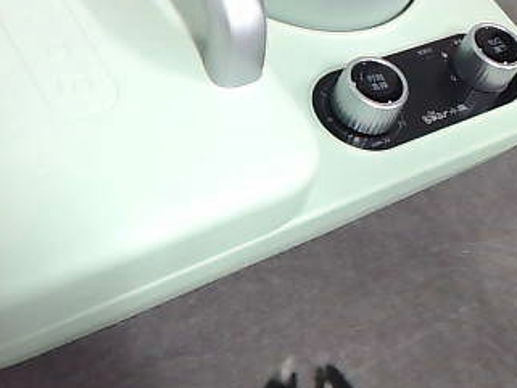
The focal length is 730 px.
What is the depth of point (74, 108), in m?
0.27
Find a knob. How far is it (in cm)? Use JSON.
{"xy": [371, 90], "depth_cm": 34.6}
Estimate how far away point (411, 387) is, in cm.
35.2
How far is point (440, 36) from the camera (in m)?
0.41
